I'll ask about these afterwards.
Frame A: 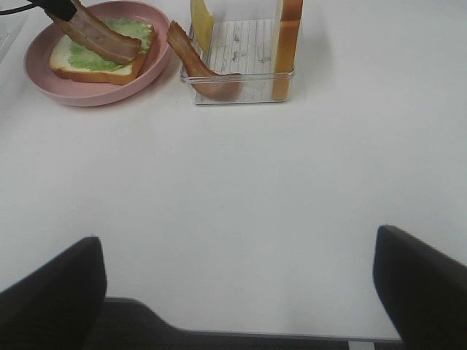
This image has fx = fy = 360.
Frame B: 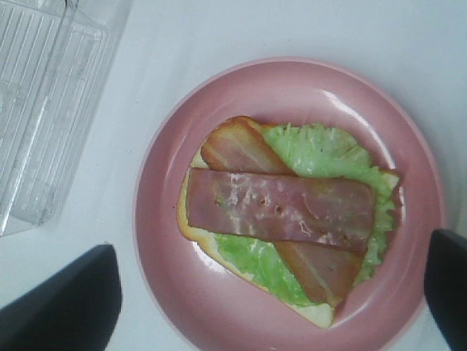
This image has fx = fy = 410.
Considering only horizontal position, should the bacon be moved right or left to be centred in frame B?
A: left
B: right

A

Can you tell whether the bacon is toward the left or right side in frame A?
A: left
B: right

A

